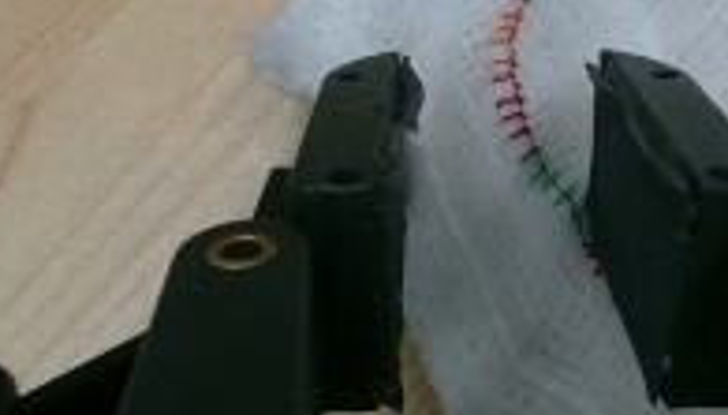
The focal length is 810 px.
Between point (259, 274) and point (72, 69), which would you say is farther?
point (72, 69)

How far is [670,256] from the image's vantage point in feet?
0.251

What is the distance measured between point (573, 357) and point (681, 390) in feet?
0.055

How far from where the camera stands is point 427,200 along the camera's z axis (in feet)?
0.327

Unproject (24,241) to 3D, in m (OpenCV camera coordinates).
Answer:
(-0.048, 0.005, 0.121)

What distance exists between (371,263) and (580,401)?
3.2 cm

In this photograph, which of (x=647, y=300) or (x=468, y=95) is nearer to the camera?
(x=647, y=300)

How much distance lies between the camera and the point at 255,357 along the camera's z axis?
0.210 ft

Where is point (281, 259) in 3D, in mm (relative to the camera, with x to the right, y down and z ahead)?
(-7, 5, 74)

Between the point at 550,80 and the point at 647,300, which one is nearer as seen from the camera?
the point at 647,300

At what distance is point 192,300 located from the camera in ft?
0.230

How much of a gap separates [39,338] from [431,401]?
0.056 meters

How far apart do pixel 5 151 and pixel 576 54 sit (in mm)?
85

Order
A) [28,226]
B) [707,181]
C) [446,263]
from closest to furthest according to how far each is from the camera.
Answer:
[707,181] → [446,263] → [28,226]

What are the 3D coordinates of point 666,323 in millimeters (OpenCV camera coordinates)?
(30, 11, 78)

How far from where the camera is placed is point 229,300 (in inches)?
2.76

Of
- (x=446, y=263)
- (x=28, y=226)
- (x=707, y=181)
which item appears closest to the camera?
(x=707, y=181)

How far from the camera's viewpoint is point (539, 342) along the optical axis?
0.314ft

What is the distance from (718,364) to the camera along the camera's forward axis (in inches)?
3.04

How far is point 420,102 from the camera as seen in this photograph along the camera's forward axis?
10.2cm

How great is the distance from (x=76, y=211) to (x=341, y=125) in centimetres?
5.3

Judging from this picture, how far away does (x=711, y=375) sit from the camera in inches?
3.07

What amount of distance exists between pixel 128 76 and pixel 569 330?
0.249ft
